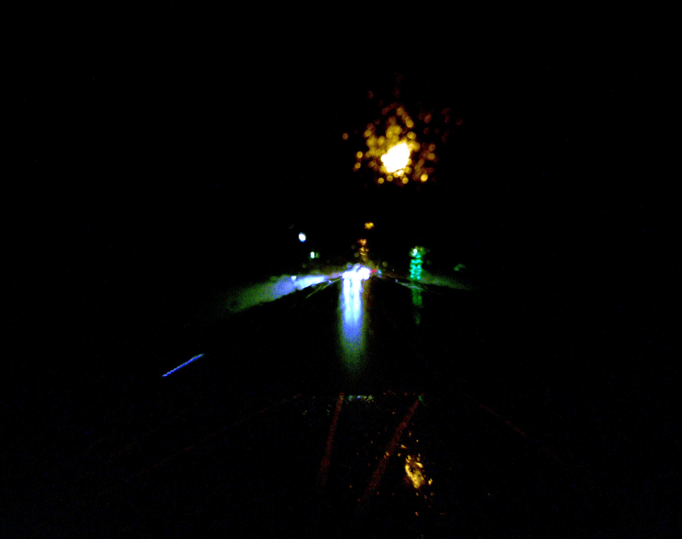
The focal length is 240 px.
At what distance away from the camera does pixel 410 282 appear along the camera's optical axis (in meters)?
22.5

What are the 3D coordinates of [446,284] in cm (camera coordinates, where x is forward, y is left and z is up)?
(1606, -696, -85)

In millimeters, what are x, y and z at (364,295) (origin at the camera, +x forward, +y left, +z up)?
(14581, -1342, -1447)

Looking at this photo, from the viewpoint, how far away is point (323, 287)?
21470mm

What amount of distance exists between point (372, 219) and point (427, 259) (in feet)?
24.3

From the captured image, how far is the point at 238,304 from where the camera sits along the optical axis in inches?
322

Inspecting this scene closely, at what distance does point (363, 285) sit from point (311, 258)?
18.9 ft

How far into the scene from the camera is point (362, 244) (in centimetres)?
3277

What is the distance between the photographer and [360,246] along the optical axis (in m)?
37.2

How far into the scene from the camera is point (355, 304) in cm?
1122

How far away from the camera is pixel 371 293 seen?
51.5 feet

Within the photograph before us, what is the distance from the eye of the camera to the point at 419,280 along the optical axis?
2302 cm

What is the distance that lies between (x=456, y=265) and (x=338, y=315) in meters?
9.50

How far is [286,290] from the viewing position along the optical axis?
14.1 metres

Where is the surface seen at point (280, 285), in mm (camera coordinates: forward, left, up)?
(13219, 3434, -708)

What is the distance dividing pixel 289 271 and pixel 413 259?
14.8 meters
